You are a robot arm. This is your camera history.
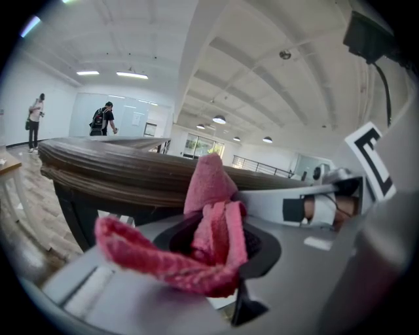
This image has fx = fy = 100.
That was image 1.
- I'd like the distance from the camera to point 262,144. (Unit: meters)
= 6.06
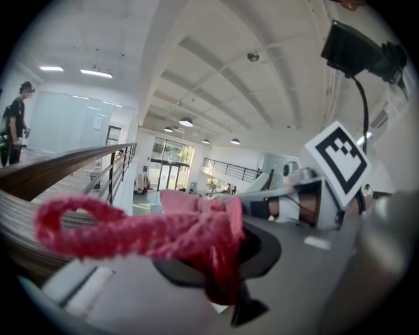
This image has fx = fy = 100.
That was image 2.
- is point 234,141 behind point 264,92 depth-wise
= yep
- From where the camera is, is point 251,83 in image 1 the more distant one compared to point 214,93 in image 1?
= nope
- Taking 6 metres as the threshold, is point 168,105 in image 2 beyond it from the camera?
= nope
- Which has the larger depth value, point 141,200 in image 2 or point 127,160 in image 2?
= point 141,200 in image 2
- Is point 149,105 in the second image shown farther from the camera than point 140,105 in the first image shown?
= yep
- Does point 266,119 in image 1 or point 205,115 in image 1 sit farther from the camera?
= point 205,115 in image 1
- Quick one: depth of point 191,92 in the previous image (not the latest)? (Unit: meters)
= 3.98
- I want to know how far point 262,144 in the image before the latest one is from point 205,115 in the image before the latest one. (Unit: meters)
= 4.31
